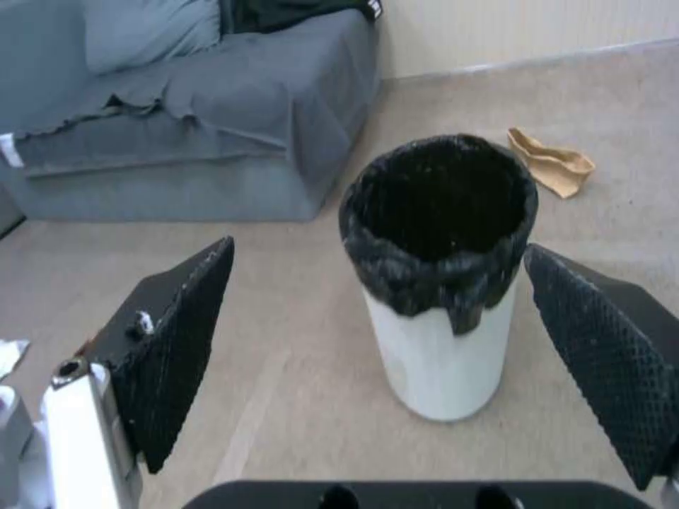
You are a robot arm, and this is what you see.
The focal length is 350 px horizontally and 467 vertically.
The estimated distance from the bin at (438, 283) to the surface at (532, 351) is thirty-two centimetres.
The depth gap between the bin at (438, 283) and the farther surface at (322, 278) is forty-six centimetres.
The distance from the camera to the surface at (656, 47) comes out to one hundred eleven centimetres.
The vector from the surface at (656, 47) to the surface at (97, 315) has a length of one hundred seventy-nine centimetres.
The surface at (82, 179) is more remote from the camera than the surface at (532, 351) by sixty-four centimetres.
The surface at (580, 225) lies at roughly seventy-two centimetres from the camera.
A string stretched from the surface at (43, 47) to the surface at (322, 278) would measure one hundred forty-two centimetres.
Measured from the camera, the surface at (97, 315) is ninety-four centimetres away.
